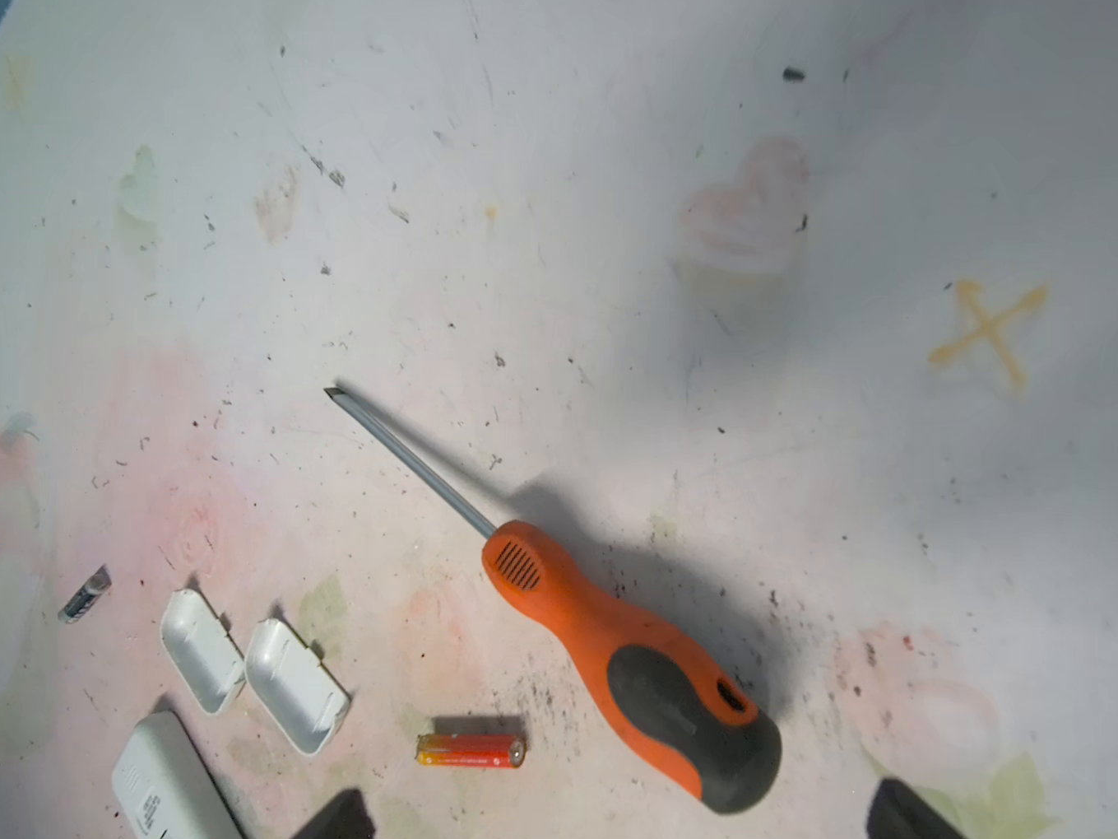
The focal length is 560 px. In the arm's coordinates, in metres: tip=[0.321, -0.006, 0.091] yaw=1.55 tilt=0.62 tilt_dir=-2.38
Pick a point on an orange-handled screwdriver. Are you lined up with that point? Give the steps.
Orange-handled screwdriver: at (628, 655)
Where the gripper would land, going straight down: (685, 715)
Offset right in the image: about -0.016 m
Offset up in the image: about 0.010 m
Image right, in the arm's axes = (cos(yaw), sin(yaw)) = (cos(1.55), sin(1.55)) = (0.021, 1.000)
Image up, in the arm's axes = (-sin(yaw), cos(yaw)) = (-1.000, 0.021)
Move = offset right * image right + offset up * image up = -0.016 * (0.021, 1.000) + 0.010 * (-1.000, 0.021) = (-0.010, -0.016) m
Target = tip + move = (0.321, -0.006) + (-0.010, -0.016) = (0.311, -0.022) m
Distance to move = sqrt((-0.010)^2 + (-0.016)^2) = 0.019 m
Lined up (within 0.02 m)? 0.019 < 0.02, so yes
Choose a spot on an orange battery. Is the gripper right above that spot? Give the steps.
Orange battery: at (471, 752)
Where the gripper would land, going straight down: (685, 715)
Offset right in the image: about -0.087 m
Offset up in the image: about -0.039 m
Image right, in the arm's axes = (cos(yaw), sin(yaw)) = (cos(1.55), sin(1.55)) = (0.021, 1.000)
Image up, in the arm's axes = (-sin(yaw), cos(yaw)) = (-1.000, 0.021)
Move = offset right * image right + offset up * image up = -0.087 * (0.021, 1.000) + (-0.039) * (-1.000, 0.021) = (0.037, -0.088) m
Target = tip + move = (0.321, -0.006) + (0.037, -0.088) = (0.358, -0.094) m
Distance to move = sqrt(0.037^2 + (-0.088)^2) = 0.095 m
Lined up (within 0.02 m)? 0.095 >= 0.02, so no
